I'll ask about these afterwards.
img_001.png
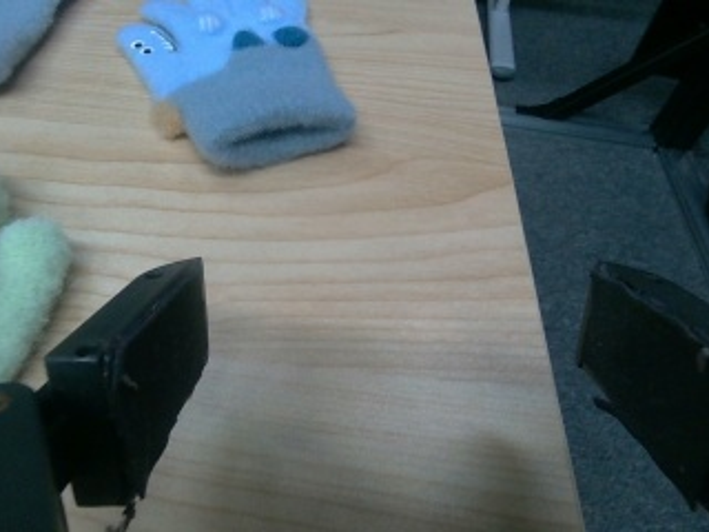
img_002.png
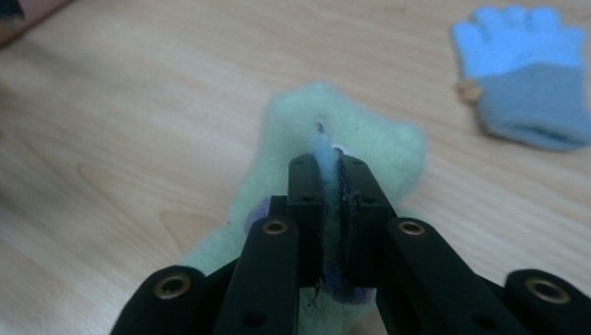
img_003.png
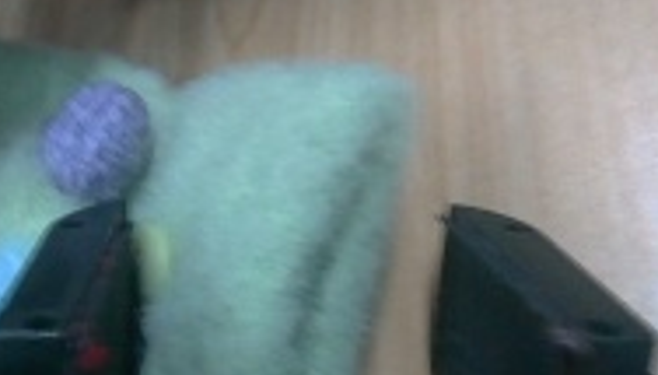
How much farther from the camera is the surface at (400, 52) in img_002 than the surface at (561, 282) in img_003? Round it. 5 inches
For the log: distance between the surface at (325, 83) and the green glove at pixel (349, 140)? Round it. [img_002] 4 inches
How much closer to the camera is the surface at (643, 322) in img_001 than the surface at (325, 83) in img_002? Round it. 5 inches
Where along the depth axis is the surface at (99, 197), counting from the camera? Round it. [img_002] 6 inches
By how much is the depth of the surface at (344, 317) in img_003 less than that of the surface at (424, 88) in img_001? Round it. 4 inches
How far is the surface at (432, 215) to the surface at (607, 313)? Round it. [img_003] 2 inches
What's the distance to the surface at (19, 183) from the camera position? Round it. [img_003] 4 inches
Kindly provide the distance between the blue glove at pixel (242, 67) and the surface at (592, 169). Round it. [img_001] 44 inches
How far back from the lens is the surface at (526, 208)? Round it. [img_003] 5 inches
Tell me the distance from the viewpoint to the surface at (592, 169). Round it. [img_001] 44 inches
